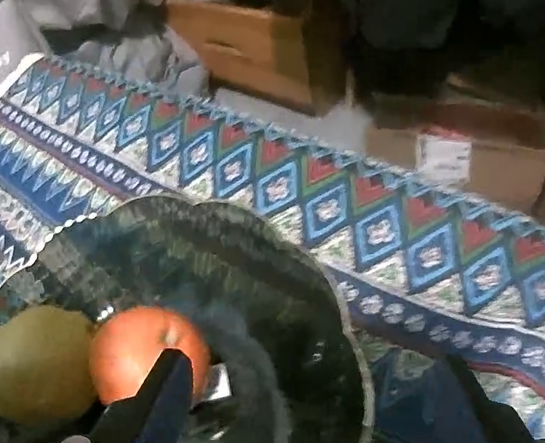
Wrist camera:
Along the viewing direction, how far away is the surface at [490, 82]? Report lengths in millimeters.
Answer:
approximately 664 millimeters
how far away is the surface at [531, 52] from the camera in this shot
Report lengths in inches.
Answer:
approximately 18.9 inches
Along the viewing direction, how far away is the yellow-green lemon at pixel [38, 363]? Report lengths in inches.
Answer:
approximately 8.2 inches
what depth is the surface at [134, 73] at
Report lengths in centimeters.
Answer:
approximately 76.9 centimeters
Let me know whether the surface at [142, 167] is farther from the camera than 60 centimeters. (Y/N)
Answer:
N
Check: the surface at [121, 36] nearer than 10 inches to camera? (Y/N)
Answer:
N
